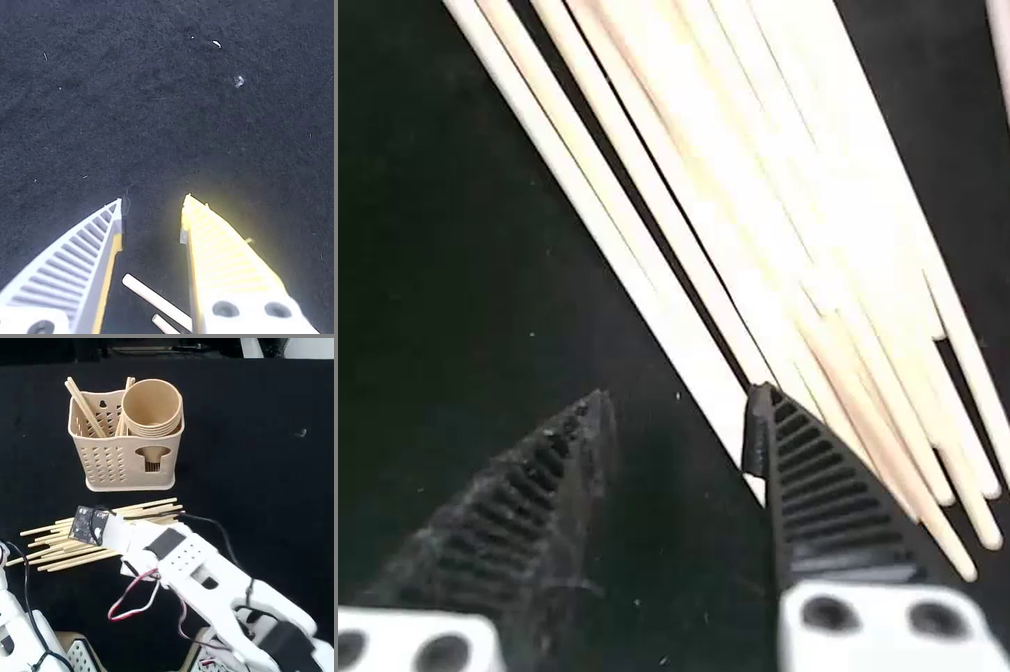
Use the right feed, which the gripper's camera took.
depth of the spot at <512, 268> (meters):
0.146
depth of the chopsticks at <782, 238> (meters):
0.154
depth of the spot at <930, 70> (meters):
0.158
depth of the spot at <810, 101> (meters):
0.149
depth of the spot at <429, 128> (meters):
0.138
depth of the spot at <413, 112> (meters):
0.137
